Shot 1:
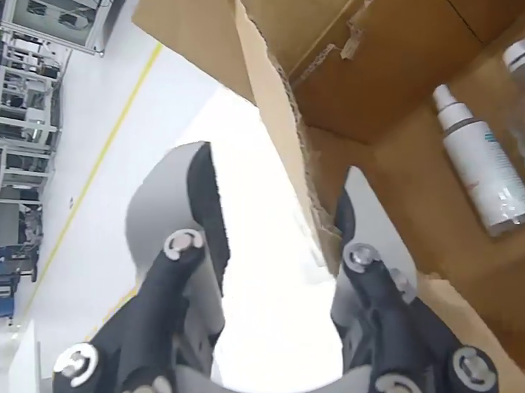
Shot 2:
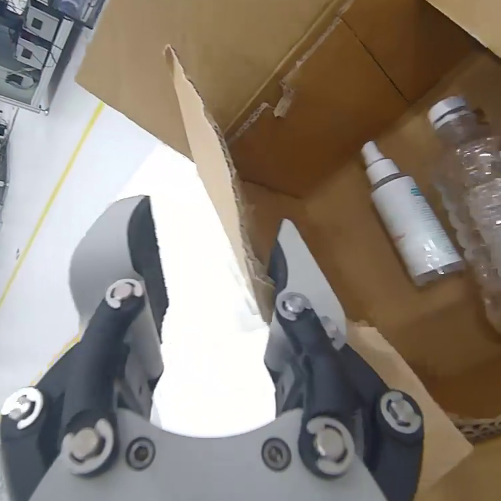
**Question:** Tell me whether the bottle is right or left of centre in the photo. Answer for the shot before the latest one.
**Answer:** right

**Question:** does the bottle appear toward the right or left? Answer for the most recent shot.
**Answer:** right

